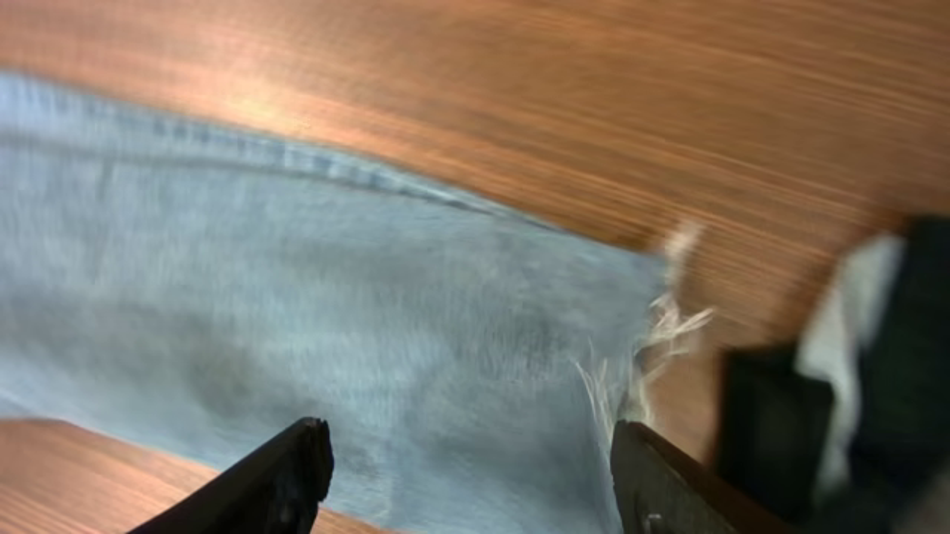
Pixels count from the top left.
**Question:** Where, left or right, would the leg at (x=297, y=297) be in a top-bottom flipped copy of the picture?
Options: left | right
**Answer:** left

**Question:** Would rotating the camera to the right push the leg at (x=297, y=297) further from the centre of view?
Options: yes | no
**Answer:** yes

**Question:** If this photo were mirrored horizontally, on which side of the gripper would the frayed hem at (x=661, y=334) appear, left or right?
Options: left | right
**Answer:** left

